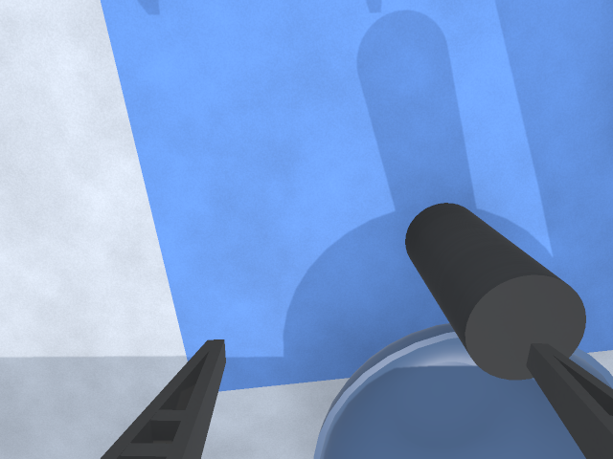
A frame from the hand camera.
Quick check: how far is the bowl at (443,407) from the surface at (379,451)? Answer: 4.4 cm
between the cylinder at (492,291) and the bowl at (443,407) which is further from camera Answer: the bowl
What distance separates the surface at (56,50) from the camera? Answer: 18.4 cm
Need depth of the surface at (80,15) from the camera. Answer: 18.0 cm
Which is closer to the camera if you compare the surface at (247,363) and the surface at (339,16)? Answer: the surface at (339,16)
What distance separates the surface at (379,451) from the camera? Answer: 24.3 cm
